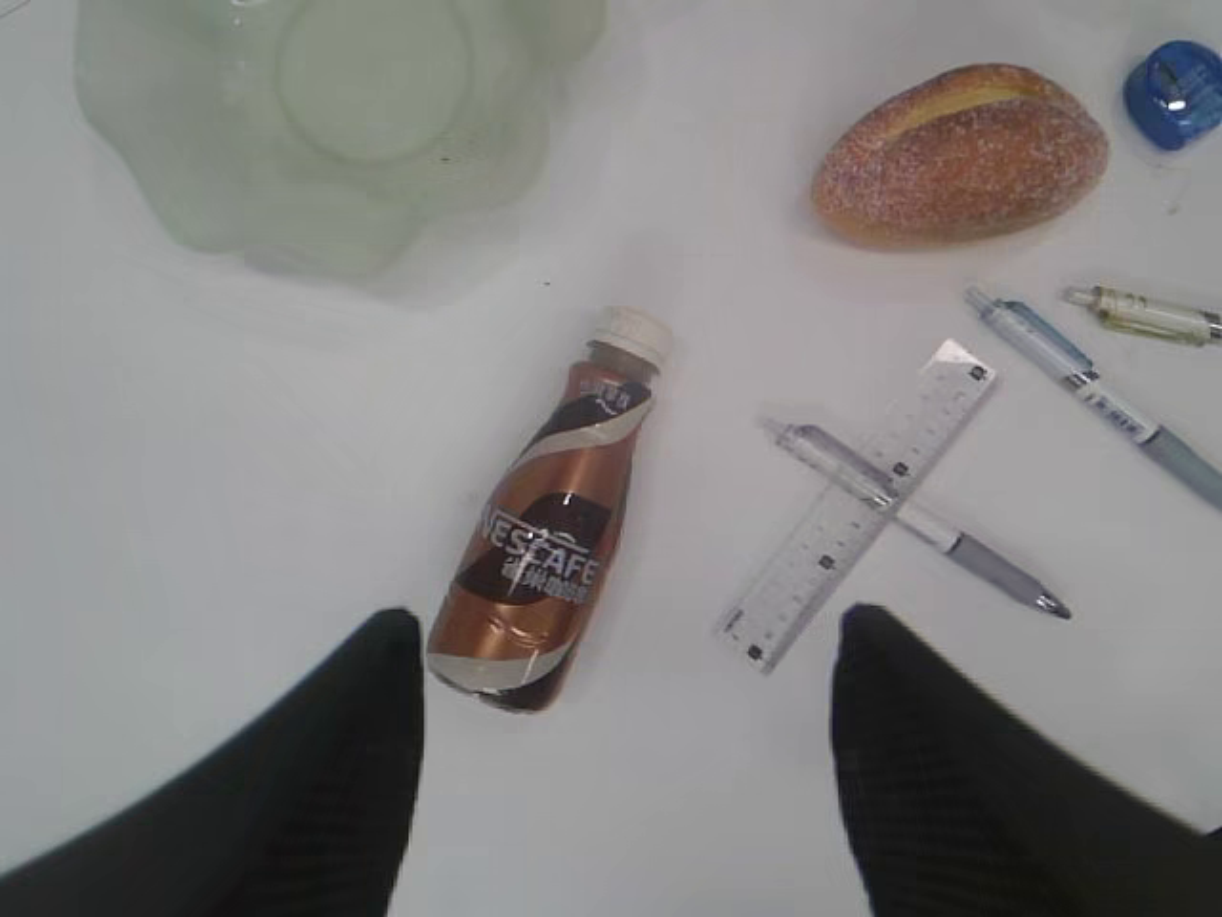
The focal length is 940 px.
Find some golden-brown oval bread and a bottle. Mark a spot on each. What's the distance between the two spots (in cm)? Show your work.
Golden-brown oval bread: at (986, 151), depth ≈ 35.0 cm
Bottle: at (541, 553), depth ≈ 35.8 cm
Difference across the image ≈ 22.3 cm
Depth difference = 35.8 - 35.0 = 0.8 cm
Total distance = √(difference across the image² + depth difference²) = √(22.3² + 0.8²) = 22.3 cm
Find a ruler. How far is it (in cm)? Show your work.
Pixel: (842, 526)
Edge pixels: (740, 654), (972, 358)
Size in pixels = √((972 - 740)² + (654 - 358)²) = 376 px
Physical size ≈ 16.1 cm
Depth = focal length × physical size / size in pixels = 940 × 16.1 / 376 = 40.3 cm
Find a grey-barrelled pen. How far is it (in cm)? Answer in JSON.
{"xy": [804, 440], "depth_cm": 40.2}
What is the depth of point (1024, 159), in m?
0.350
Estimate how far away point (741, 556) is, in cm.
40.8
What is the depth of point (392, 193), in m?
0.424
